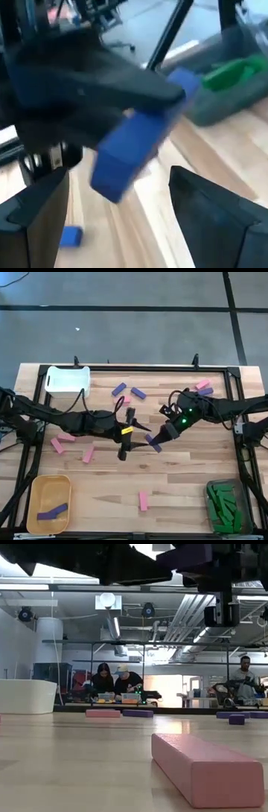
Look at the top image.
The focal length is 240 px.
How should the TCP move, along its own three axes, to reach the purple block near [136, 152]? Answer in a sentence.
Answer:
The three-part move needed to put the fingertips on the purple block near [136, 152] is 0.2 cm right, 2.2 cm up and 2.0 cm back.
